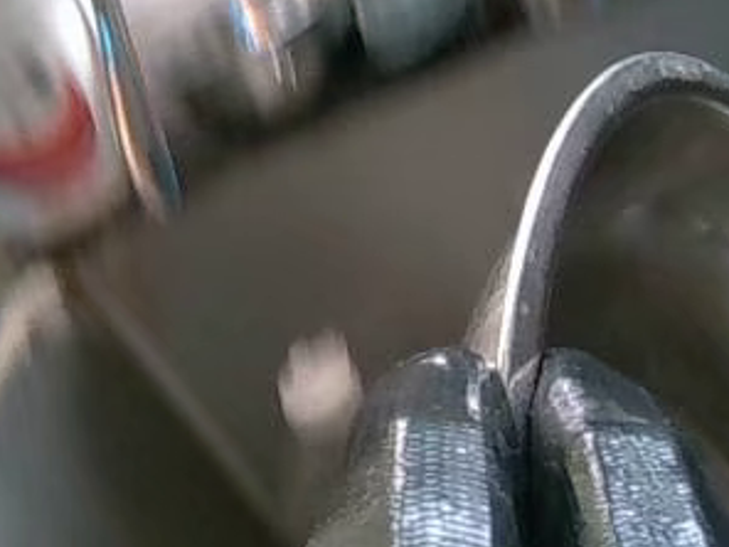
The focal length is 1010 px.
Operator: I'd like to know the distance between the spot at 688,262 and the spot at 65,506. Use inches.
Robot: Roughly 9.1 inches.
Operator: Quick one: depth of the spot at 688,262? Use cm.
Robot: Roughly 18.0 centimeters.
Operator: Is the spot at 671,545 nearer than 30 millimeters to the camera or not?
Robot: No.
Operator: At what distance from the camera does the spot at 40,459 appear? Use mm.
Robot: Roughly 329 millimeters.
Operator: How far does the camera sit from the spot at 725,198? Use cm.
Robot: Roughly 17.7 centimeters.
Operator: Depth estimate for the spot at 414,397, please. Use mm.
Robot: Roughly 79 millimeters.
